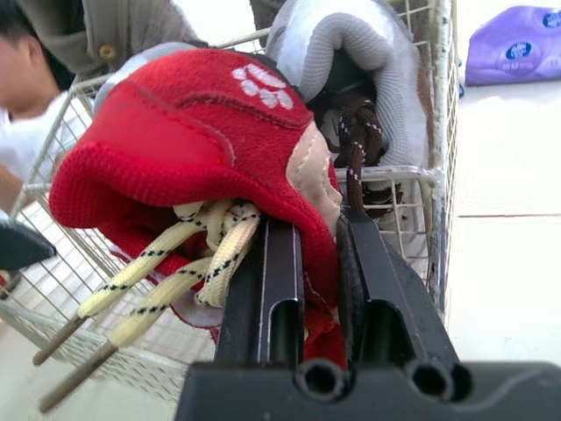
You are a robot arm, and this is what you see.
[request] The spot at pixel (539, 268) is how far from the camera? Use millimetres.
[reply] Its depth is about 219 mm.
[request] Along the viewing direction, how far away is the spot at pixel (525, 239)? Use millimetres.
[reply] It's roughly 241 mm from the lens.
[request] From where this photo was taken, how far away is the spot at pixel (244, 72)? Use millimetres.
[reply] Close to 91 mm.
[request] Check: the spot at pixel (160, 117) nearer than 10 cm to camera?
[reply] Yes
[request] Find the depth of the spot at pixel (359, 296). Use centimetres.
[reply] Roughly 6.5 cm from the viewpoint.
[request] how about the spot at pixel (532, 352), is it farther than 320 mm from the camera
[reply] No
